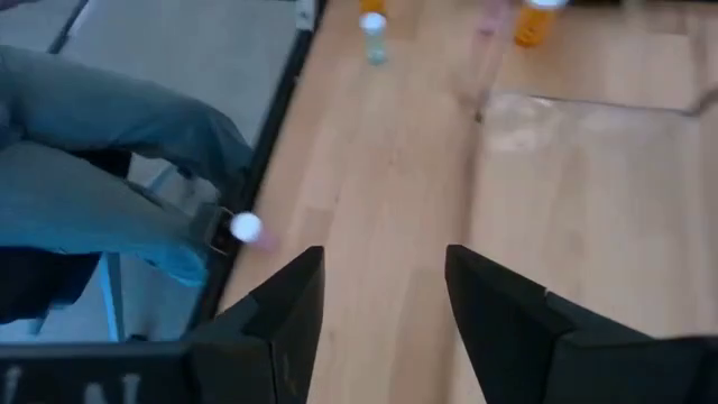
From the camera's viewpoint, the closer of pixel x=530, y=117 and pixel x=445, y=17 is pixel x=530, y=117.
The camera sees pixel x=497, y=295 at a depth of 76 mm.
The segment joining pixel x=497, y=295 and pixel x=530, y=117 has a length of 354 mm.
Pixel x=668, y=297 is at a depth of 299 mm.
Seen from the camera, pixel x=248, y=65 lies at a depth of 1554 mm.
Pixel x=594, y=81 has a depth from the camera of 434 mm.
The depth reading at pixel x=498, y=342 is 77 mm.
